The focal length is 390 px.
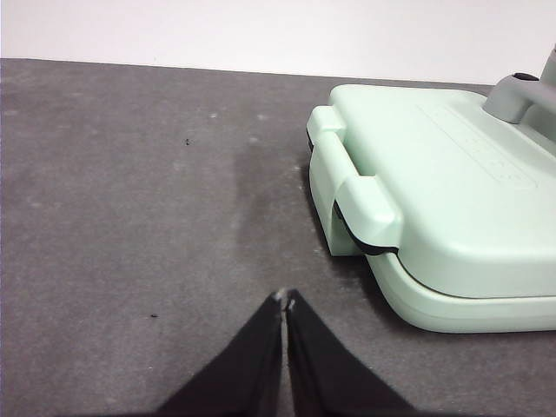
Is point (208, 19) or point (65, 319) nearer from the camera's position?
point (65, 319)

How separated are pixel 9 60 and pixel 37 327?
22.02 inches

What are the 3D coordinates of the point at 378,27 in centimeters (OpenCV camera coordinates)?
(15.7, -30.5, 66.5)

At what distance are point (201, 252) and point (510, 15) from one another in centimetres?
69.0

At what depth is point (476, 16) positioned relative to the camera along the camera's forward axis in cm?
67.2

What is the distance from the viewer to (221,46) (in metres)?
0.651

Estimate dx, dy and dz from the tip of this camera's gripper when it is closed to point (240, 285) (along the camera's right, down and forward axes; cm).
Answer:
(-3.2, 2.4, 15.5)

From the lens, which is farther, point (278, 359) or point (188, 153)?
point (188, 153)

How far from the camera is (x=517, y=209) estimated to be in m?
0.226

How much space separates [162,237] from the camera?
310mm

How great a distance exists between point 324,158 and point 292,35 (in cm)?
43.2

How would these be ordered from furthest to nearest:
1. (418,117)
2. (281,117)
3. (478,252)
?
(281,117) > (418,117) > (478,252)

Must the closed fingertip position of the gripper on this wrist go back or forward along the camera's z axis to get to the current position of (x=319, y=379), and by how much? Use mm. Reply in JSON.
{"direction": "back", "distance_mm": 48}

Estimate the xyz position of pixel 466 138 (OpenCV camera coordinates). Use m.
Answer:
(0.137, -0.053, 0.300)

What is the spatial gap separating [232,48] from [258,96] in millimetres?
133

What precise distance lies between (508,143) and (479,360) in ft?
0.523

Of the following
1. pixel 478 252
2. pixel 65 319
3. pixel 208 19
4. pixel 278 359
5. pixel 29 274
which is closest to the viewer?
pixel 278 359

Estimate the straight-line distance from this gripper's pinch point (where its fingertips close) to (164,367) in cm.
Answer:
13.5

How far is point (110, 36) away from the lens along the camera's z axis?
62.0 centimetres

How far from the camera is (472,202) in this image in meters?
0.228

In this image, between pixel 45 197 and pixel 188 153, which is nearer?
pixel 45 197

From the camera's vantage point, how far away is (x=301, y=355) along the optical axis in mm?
87

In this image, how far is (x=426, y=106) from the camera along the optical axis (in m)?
0.352

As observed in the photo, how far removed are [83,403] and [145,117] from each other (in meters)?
0.358

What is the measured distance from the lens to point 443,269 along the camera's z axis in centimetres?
20.5

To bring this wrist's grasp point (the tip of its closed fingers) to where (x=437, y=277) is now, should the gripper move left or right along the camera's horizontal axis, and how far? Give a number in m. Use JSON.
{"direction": "right", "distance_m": 0.079}

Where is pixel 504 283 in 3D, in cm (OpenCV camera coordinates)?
(11.5, 3.9, 20.8)
